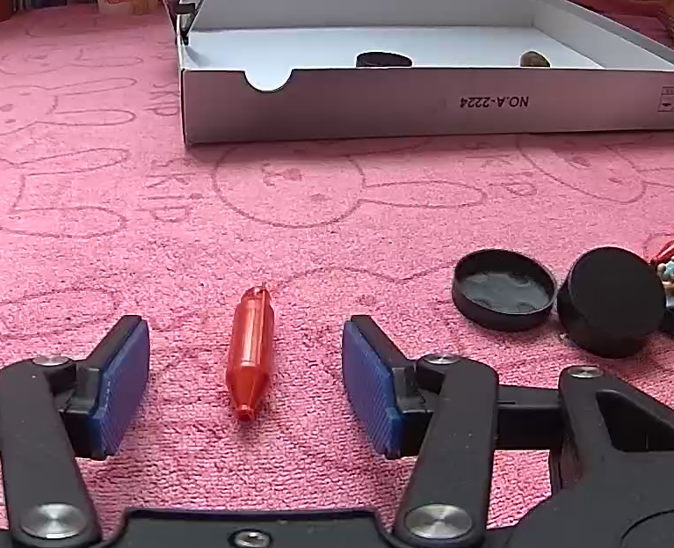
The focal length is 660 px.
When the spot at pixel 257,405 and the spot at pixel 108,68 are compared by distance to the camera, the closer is the spot at pixel 257,405.
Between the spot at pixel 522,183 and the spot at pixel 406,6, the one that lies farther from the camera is the spot at pixel 406,6.
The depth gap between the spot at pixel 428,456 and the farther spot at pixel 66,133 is 21.5 cm.
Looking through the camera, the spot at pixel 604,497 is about 6.7 cm away.
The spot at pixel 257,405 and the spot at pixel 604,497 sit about 10.5 cm from each other.
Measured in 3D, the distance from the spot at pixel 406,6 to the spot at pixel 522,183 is 27.8 cm.
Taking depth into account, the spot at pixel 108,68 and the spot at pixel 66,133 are 11.1 cm apart.
